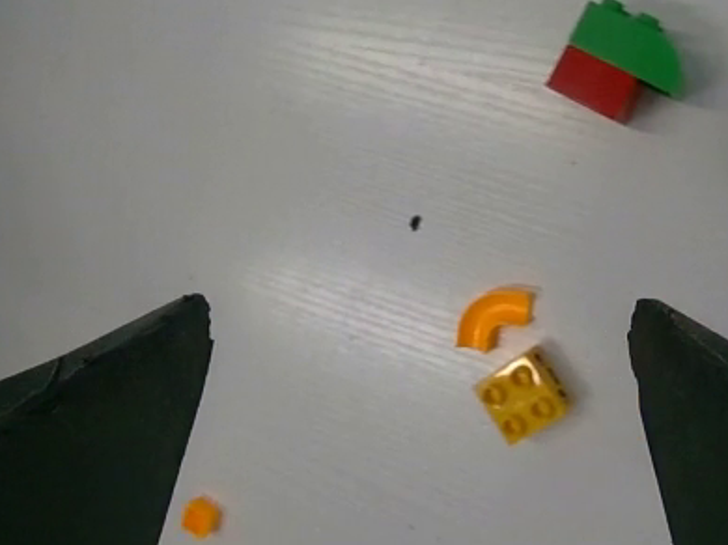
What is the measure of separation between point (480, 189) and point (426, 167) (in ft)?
0.099

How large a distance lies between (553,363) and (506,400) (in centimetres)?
2.8

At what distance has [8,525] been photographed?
0.090m

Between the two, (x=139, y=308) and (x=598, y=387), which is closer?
(x=598, y=387)

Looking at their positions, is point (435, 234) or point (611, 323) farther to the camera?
point (435, 234)

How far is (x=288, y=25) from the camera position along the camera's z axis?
1.254ft

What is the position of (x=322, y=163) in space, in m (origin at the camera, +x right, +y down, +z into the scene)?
(-0.021, -0.057, 0.382)

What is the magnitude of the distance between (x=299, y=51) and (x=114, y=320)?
8.01 inches

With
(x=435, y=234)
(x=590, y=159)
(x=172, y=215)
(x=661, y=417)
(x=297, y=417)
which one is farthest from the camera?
(x=172, y=215)

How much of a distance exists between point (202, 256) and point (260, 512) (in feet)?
0.483

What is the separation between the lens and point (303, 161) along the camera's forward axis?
1.271 feet

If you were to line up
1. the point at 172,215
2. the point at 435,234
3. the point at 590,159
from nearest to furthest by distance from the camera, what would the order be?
1. the point at 590,159
2. the point at 435,234
3. the point at 172,215

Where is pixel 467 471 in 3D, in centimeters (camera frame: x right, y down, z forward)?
(5.1, 9.7, 36.3)

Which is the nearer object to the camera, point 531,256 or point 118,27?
point 531,256

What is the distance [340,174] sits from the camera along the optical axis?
37.7 cm

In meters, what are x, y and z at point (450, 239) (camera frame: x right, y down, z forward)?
(0.042, -0.016, 0.353)

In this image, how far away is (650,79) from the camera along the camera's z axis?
0.887ft

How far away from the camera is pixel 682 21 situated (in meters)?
0.289

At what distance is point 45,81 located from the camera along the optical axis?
0.471 m

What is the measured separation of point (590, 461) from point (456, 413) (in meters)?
0.068

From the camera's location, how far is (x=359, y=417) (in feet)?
1.277

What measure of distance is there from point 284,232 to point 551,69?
0.164 metres

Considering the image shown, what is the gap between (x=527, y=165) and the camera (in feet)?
1.082
